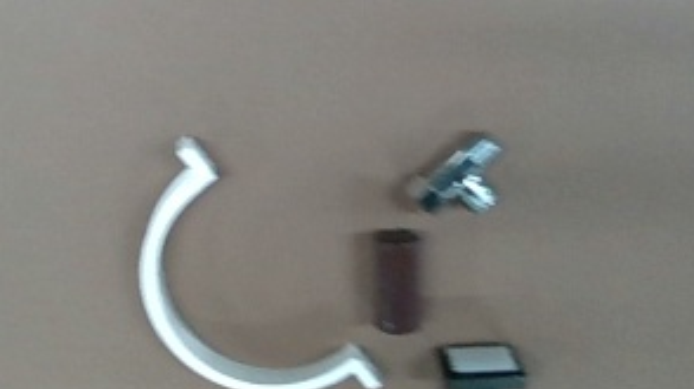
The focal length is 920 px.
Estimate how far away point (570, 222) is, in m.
0.59
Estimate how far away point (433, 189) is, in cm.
56.1
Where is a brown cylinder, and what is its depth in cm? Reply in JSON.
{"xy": [397, 246], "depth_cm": 56.6}
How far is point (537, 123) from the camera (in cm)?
57.5
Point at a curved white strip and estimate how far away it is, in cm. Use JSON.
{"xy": [345, 364], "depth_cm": 58.4}
